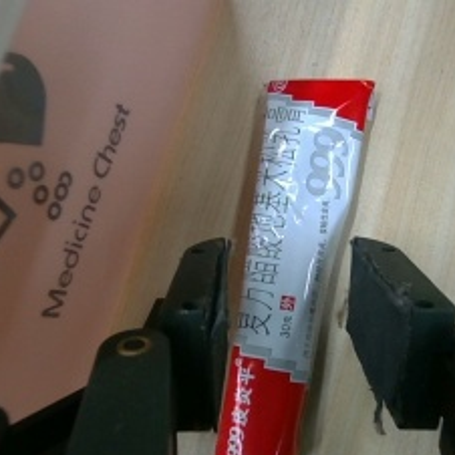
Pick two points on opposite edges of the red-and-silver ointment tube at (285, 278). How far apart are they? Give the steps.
Real size ≈ 2.1 cm
Edges: (243, 272), (325, 284)
Size in the image = √((325 - 243)² + (284 - 272)²) = 83 px
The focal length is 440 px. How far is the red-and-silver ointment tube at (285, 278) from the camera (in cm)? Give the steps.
Depth = focal length × real size / size in the image = 440 × 2.1 / 83 = 11.1 cm
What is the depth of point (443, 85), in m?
0.13
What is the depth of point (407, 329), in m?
0.07
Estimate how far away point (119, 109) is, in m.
0.11
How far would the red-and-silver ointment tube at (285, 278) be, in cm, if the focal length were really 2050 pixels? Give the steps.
Depth = focal length × real size / size in the image = 2050 × 2.1 / 83 = 51.9 cm
